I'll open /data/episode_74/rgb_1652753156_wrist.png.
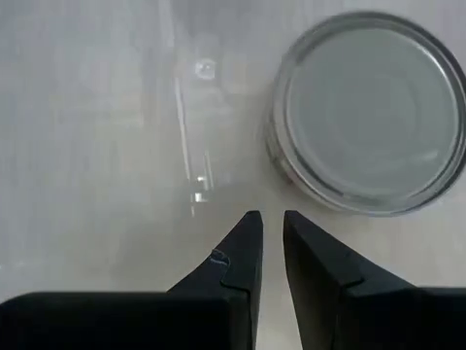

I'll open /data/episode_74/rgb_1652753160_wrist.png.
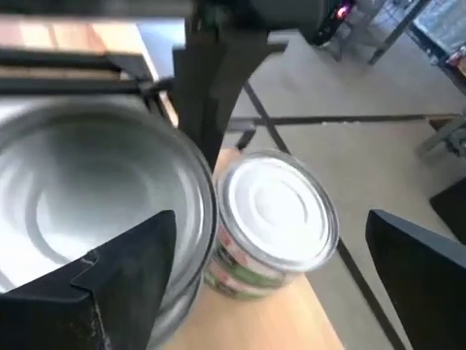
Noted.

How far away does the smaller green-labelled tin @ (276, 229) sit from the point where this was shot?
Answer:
It's 18.9 cm away.
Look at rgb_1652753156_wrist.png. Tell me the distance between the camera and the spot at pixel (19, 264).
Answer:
The spot at pixel (19, 264) sits about 14.8 cm away.
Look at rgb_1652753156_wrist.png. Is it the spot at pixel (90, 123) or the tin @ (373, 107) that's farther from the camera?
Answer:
It would be the spot at pixel (90, 123).
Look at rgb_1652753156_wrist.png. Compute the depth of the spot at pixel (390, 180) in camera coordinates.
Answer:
11.1 cm, roughly.
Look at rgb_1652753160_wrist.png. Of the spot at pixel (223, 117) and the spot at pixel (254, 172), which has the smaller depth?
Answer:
The spot at pixel (223, 117), by the look of it.
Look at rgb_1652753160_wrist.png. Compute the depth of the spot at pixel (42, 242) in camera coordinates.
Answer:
10.8 cm or so.
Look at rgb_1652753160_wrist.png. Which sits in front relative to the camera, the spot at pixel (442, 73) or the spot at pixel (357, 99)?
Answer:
The spot at pixel (357, 99) is closer to the camera.
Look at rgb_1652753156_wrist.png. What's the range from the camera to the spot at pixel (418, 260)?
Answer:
15.0 cm or so.
